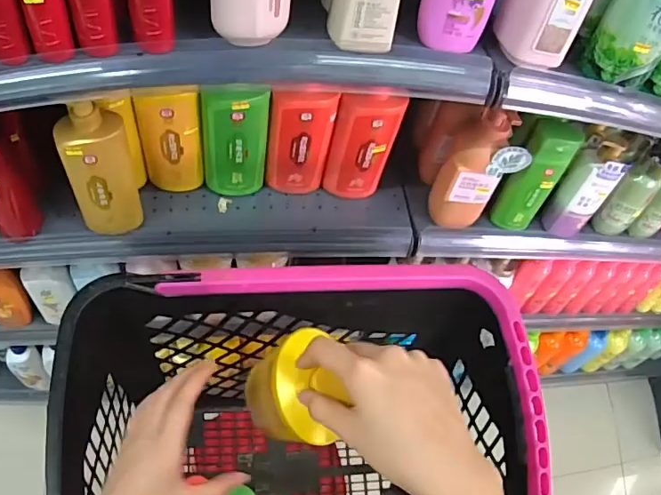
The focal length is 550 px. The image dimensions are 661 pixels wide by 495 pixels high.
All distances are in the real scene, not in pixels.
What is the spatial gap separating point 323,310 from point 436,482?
1.335 ft

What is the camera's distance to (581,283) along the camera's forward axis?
3.615 feet

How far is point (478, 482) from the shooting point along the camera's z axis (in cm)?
29.7

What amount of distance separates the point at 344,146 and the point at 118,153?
0.303 meters

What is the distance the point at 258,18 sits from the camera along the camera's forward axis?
0.475m

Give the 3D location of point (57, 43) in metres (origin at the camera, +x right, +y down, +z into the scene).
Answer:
(-0.250, -0.208, 0.455)

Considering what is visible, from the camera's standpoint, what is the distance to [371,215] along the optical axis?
0.848 meters

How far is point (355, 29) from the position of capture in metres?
0.498

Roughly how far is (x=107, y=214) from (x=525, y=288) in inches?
32.31

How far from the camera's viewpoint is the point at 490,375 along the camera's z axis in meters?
0.713

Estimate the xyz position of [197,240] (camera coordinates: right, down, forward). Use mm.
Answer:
(-200, -13, 814)

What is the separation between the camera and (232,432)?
945 millimetres

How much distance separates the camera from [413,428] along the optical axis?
30.4 cm

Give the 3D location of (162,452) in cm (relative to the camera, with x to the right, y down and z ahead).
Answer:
(-12.9, 15.9, 38.8)

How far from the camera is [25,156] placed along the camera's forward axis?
0.688 meters
